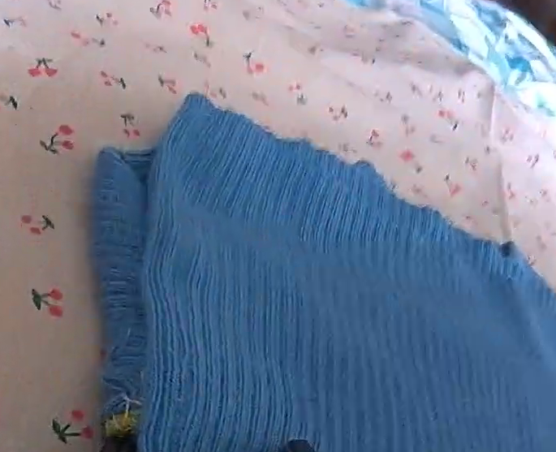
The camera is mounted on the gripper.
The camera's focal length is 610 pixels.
Query: Estimate how far from the lens the point at <218, 262> is.
Result: 216 mm
Query: Say the depth of the point at <366, 431>.
Result: 186 mm
Query: camera to the point at <497, 33> distance pls
Result: 854 mm
Query: What distance separates the point at <200, 192> from the camera?
Result: 243 mm
Query: what is distance of the point at <322, 359> to the camera
Result: 201 mm
Query: Camera-to-point at <259, 117> range?
Result: 333 mm
Query: Work out how far the point at <533, 318> is from the camera's viewpoint.
Result: 307 mm
Query: Distance between the point at <218, 262> and the point at <366, 431> please
Result: 79 mm
